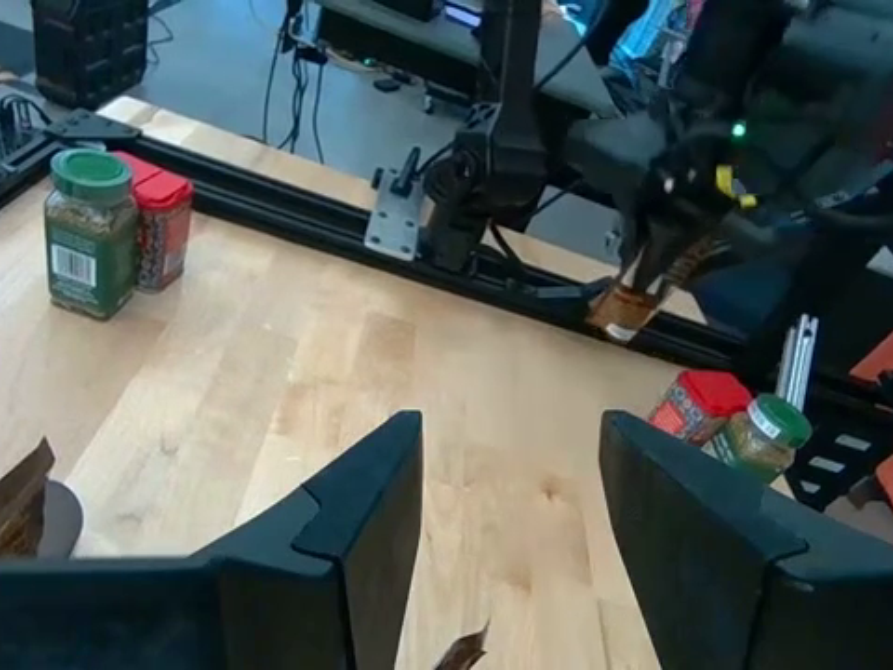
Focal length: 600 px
Please tell me how long the green-lidded jar at column 90, row 211 is. (in millimeters) Number only. 111
Can you measure the green-lidded jar at column 90, row 211 to the red container at column 160, row 187 in millimeters? Number only. 63
